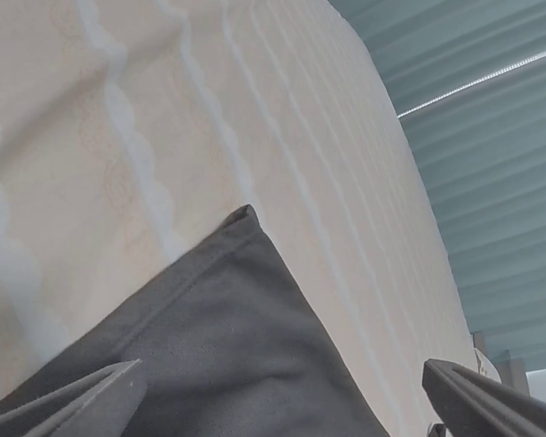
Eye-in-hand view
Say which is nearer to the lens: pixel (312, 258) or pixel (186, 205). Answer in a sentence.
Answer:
I'd say pixel (186, 205).
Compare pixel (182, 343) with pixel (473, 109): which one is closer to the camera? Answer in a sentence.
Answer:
It's pixel (182, 343).
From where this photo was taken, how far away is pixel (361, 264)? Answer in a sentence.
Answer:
It's about 34.8 cm away.
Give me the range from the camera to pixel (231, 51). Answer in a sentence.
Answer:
That's 25.9 cm.
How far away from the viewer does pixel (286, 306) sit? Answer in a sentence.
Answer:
I'd say 20.2 cm.
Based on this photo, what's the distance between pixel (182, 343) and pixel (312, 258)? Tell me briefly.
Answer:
About 14.9 cm apart.
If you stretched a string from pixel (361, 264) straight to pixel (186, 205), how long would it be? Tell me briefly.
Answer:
About 24.2 cm.
